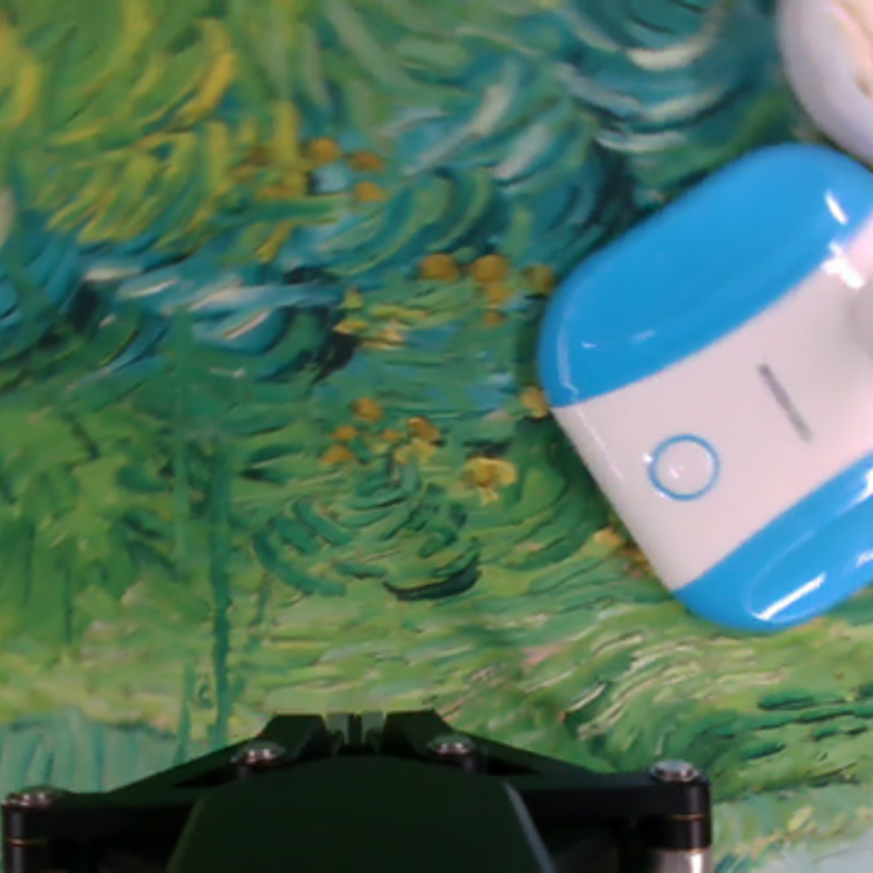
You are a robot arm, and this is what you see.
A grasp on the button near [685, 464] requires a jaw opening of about 0.027 m.
